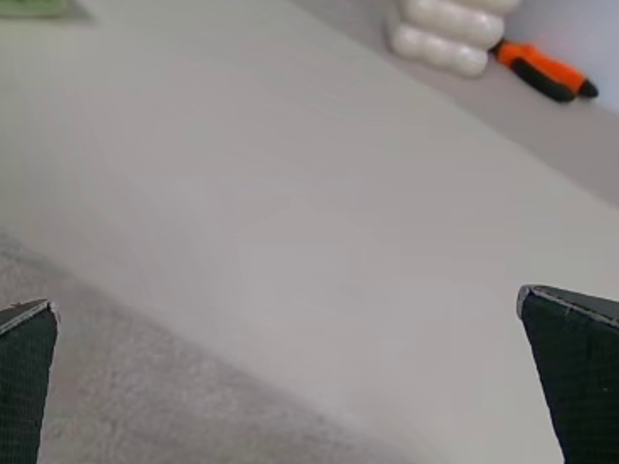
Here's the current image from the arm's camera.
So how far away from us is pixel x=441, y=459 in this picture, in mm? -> About 217 millimetres from the camera.
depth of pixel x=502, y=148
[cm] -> It's 48.1 centimetres away.
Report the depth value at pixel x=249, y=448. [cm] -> Approximately 19.1 centimetres.
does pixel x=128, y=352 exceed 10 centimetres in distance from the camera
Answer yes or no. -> yes
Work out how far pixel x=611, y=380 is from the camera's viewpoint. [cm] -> About 8.2 centimetres.
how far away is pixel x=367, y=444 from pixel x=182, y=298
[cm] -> Looks like 8.3 centimetres.
